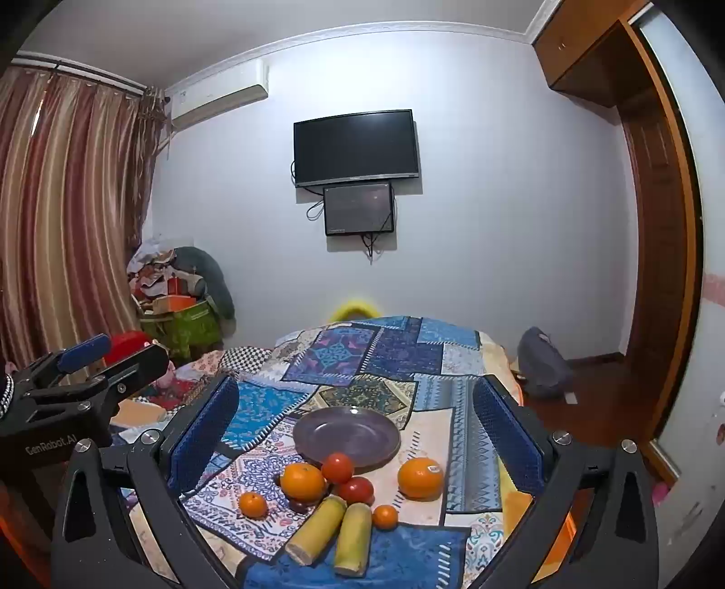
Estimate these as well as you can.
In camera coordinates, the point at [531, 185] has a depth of 53.9in.
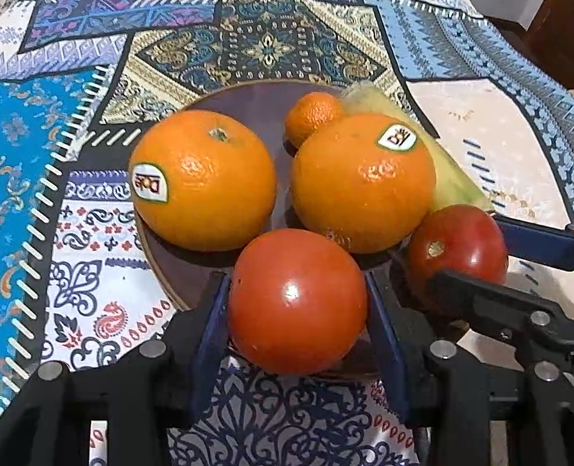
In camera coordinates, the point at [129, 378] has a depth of 2.7in.
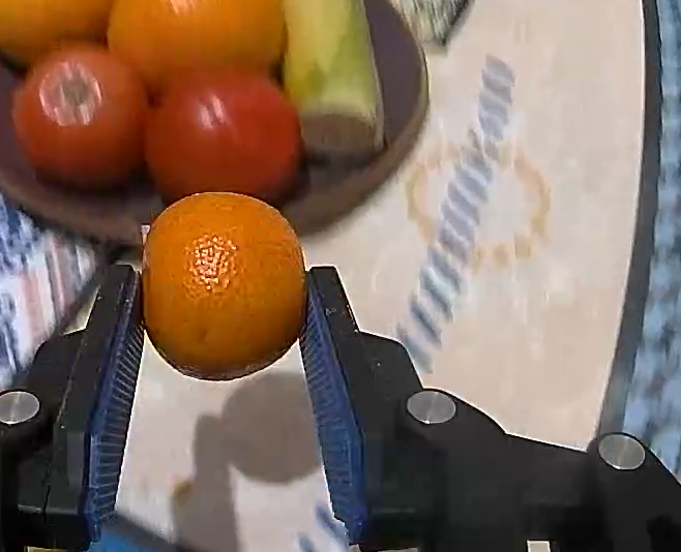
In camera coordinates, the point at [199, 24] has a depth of 7.8in.
